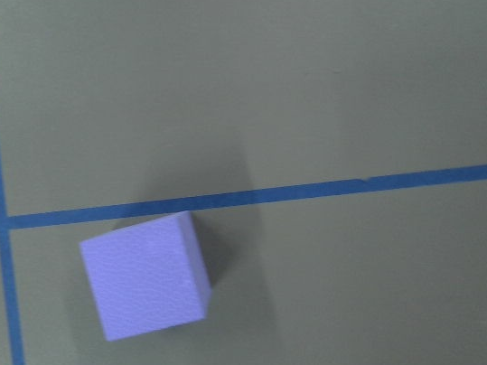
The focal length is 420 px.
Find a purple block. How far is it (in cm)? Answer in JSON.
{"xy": [145, 267], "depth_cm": 24.6}
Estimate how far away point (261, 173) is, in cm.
29.8
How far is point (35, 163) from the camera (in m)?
0.315
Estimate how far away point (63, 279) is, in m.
0.313
